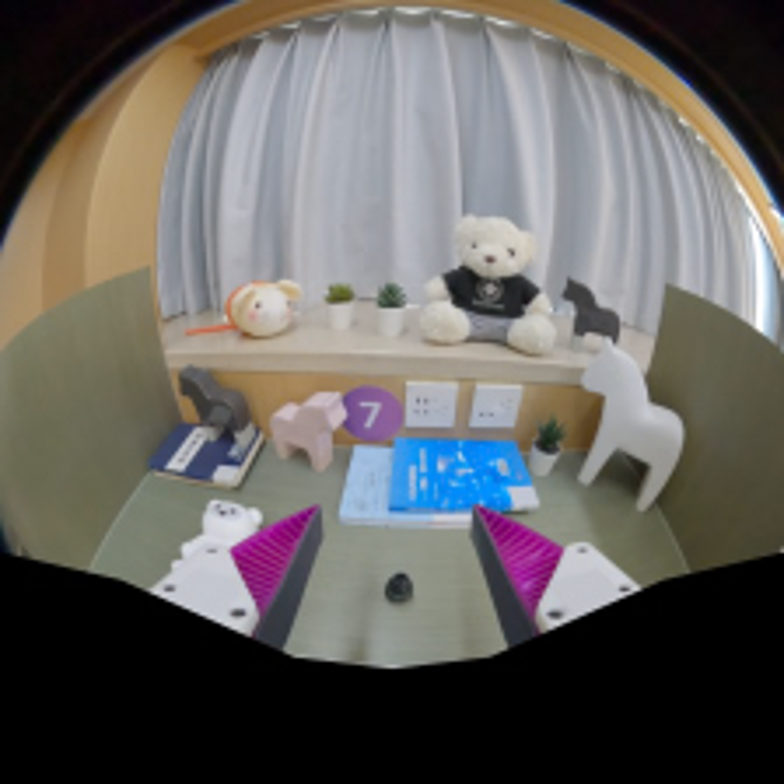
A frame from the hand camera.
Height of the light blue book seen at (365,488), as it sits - 0.7 inches
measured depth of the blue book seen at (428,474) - 19.3 inches
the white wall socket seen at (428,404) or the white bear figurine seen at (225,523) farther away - The white wall socket
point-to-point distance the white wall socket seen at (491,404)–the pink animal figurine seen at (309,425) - 12.4 inches
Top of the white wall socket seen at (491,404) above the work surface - 5.6 inches
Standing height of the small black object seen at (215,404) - 6.9 inches
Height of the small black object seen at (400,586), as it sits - 2.2 inches
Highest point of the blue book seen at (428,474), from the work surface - 1.2 inches
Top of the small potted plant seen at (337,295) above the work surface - 11.1 inches
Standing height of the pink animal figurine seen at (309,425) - 5.8 inches
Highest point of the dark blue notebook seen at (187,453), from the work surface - 1.3 inches
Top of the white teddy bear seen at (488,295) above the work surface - 16.5 inches
